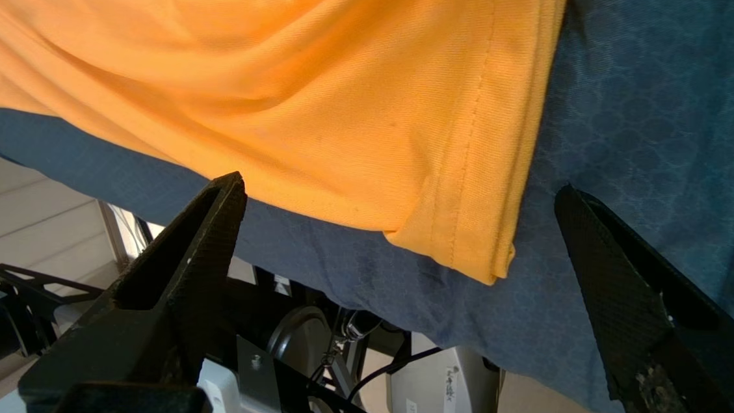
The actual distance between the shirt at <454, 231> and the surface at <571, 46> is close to 6.2 centimetres.
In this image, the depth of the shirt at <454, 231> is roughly 13.6 centimetres.
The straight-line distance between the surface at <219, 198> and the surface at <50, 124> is 26.0 centimetres.
